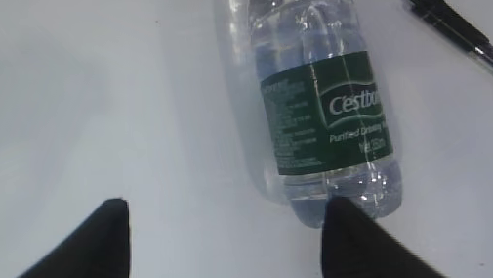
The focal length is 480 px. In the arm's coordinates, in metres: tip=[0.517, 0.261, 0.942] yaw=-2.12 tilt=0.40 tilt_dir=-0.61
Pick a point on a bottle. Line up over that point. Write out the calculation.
Bottle: pixel (332, 146)
Spot straight below the gripper: (214, 167)
Offset right in the image ≈ 0.056 m
Offset up in the image ≈ 0.016 m
Image right, in the arm's axes = (cos(yaw), sin(yaw)) = (cos(-2.12), sin(-2.12)) = (-0.522, -0.853)
Image up, in the arm's axes = (-sin(yaw), cos(yaw)) = (0.853, -0.522)
Move = offset right * image right + offset up * image up = 0.056 * (-0.522, -0.853) + 0.016 * (0.853, -0.522) = (-0.016, -0.056) m
New position = tip + move = (0.517, 0.261) + (-0.016, -0.056) = (0.501, 0.205) m
Length of the move = sqrt((-0.016)^2 + (-0.056)^2) = 0.058 m
Lined up to begin with (within 0.02 m)? 0.058 >= 0.02, so no
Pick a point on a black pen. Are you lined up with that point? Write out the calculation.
Black pen: pixel (430, 8)
Spot straight below the gripper: (214, 167)
Offset right in the image ≈ 0.127 m
Offset up in the image ≈ 0.095 m
Image right, in the arm's axes = (cos(yaw), sin(yaw)) = (cos(-2.12), sin(-2.12)) = (-0.522, -0.853)
Image up, in the arm's axes = (-sin(yaw), cos(yaw)) = (0.853, -0.522)
Move = offset right * image right + offset up * image up = 0.127 * (-0.522, -0.853) + 0.095 * (0.853, -0.522) = (0.015, -0.158) m
New position = tip + move = (0.517, 0.261) + (0.015, -0.158) = (0.532, 0.103) m
Length of the move = sqrt(0.015^2 + (-0.158)^2) = 0.159 m
Lined up (within 0.02 m)? 0.159 >= 0.02, so no
